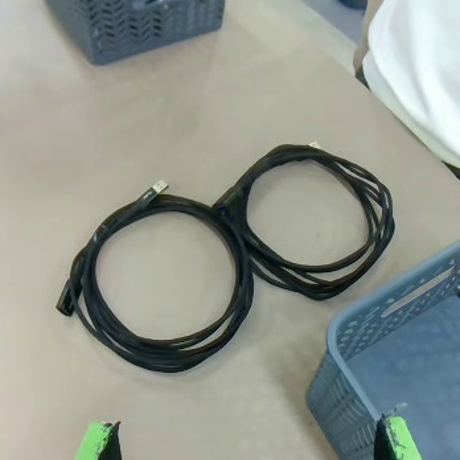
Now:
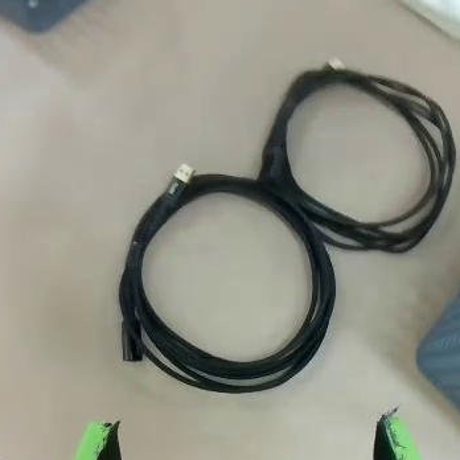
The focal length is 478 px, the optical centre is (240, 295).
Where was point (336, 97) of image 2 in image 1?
[304, 169]
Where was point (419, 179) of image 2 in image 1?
[354, 243]
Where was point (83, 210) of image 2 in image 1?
[76, 196]
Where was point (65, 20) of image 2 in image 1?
[120, 63]
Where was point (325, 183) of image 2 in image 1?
[272, 229]
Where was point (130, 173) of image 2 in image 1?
[121, 181]
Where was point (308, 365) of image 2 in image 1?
[207, 363]
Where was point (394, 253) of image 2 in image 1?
[313, 297]
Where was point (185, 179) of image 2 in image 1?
[159, 190]
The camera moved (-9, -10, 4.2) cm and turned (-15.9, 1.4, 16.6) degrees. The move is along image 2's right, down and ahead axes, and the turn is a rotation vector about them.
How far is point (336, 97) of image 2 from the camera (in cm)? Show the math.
In image 1: (304, 169)
Lens distortion: too large to triangulate
Depth by eye ≈ 40.9 cm
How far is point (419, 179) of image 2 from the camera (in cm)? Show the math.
In image 1: (354, 243)
Lens distortion: too large to triangulate
Depth by eye ≈ 39.5 cm
